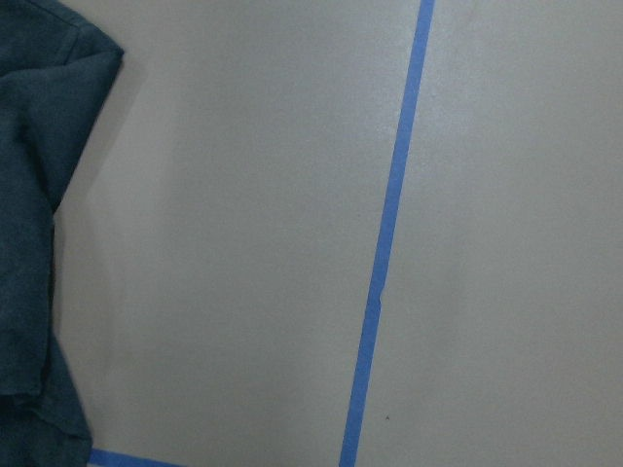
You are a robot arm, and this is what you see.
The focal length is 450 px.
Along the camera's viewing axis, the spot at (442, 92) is 323 millimetres out.
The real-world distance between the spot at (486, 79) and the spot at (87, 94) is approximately 283 millimetres.
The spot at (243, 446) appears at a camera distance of 287 millimetres.
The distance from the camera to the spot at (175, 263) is 304 millimetres.
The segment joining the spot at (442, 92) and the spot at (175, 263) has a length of 222 millimetres.
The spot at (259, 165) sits 314 millimetres from the camera.
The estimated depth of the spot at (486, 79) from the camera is 325 millimetres.
